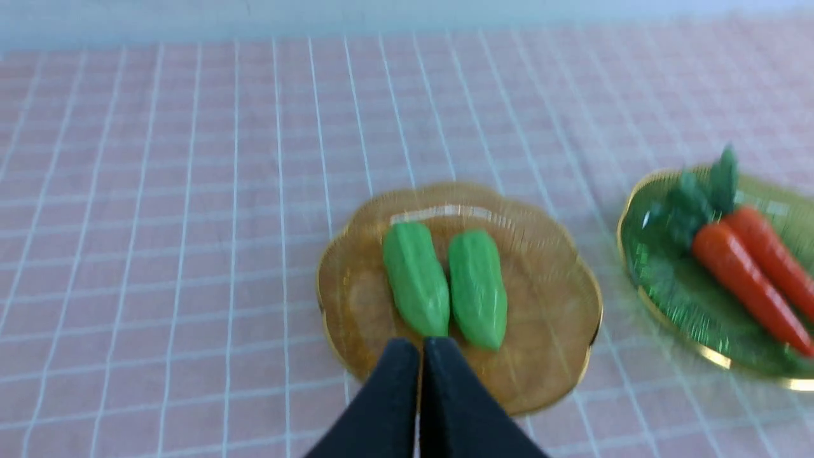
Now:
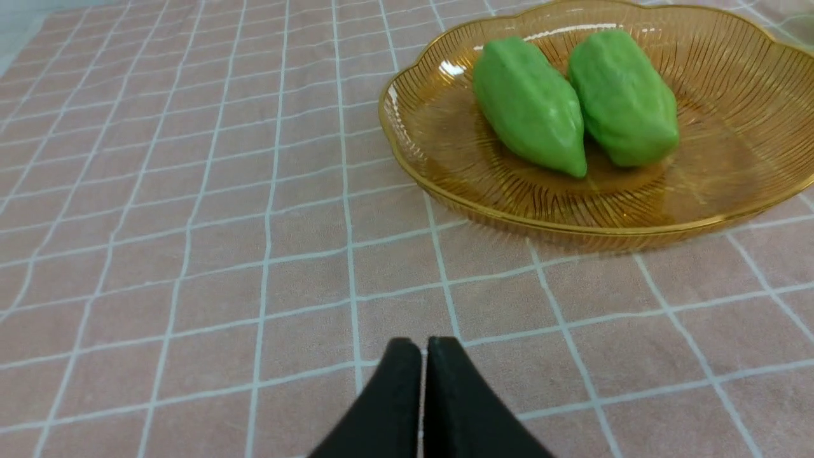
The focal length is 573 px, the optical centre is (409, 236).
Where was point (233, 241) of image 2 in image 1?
[202, 370]
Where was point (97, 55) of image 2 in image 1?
[62, 131]
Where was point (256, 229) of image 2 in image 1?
[219, 360]
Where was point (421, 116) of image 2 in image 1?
[344, 271]
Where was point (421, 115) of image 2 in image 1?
[344, 270]
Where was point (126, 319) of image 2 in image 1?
[129, 434]
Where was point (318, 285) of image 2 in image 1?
[265, 417]
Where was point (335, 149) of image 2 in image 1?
[278, 285]
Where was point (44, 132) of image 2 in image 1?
[28, 228]
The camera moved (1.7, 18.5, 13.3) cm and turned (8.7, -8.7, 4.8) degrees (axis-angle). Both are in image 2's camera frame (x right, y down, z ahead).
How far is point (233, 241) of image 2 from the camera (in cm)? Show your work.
Match in image 1: (202, 370)
Lens distortion: small
Without the rotation = (202, 370) rotated by (-8.7, 8.7, -4.8) degrees = (304, 472)
Shift in y = 472 − 241 = 231 px
Pixels from centre = 472 − 236 = 236 px
Depth = (focal length × move down − pixels from centre × move ahead) ÷ shift = (573 × 18.5 − 236 × 13.3) ÷ 231 = (10600.5 − 3138.8) ÷ 231 = 7461.7 ÷ 231 = 32.3 cm
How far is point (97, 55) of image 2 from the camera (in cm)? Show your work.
Match in image 1: (62, 131)
Lens distortion: small
Without the rotation = (62, 131) rotated by (-8.7, 8.7, -4.8) degrees = (172, 247)
Shift in y = 247 − 55 = 192 px
Pixels from centre = 247 − 236 = 11 px
Depth = (focal length × move down − pixels from centre × move ahead) ÷ shift = (573 × 18.5 − 11 × 13.3) ÷ 192 = (10600.5 − 146.3) ÷ 192 = 10454.2 ÷ 192 = 54.4 cm
